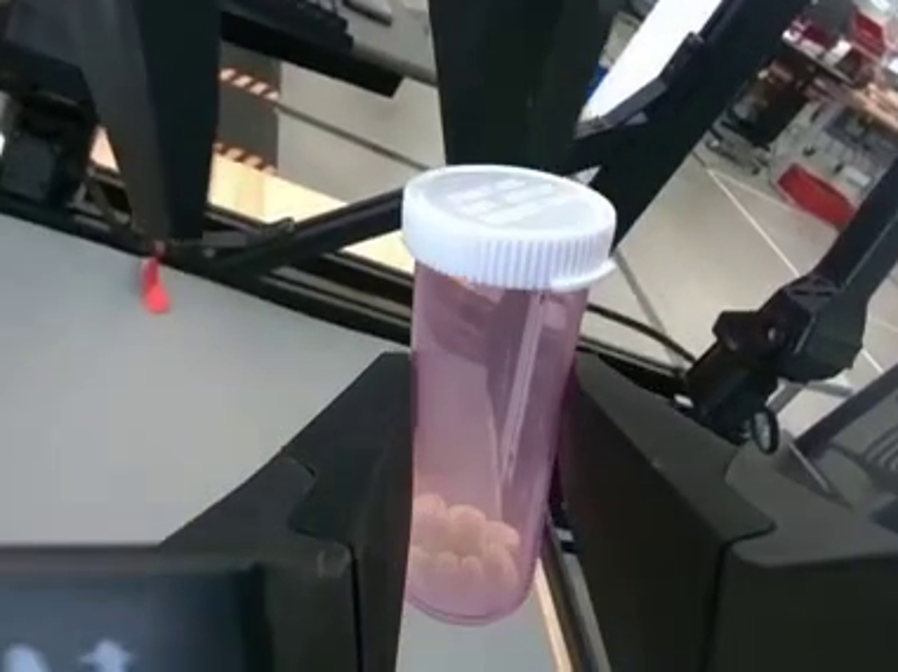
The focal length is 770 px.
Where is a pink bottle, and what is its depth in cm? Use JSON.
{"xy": [496, 390], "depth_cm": 9.2}
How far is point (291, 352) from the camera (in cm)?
51.7
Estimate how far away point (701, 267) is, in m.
3.503
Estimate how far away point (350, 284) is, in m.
0.596
